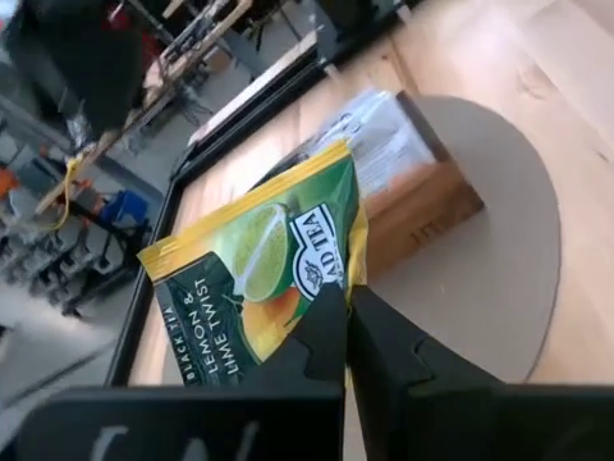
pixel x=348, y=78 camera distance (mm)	493
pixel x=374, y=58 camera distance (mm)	479
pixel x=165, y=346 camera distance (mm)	435
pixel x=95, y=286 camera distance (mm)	2946
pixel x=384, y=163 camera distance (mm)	263
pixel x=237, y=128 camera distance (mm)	607
